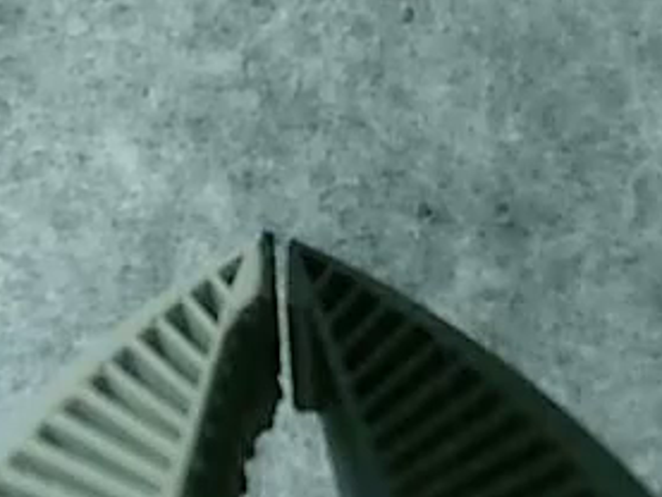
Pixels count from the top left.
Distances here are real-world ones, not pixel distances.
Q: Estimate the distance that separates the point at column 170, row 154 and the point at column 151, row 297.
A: about 0.8 inches
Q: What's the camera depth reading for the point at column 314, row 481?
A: about 6.1 inches
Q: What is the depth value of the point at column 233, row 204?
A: about 5.9 inches
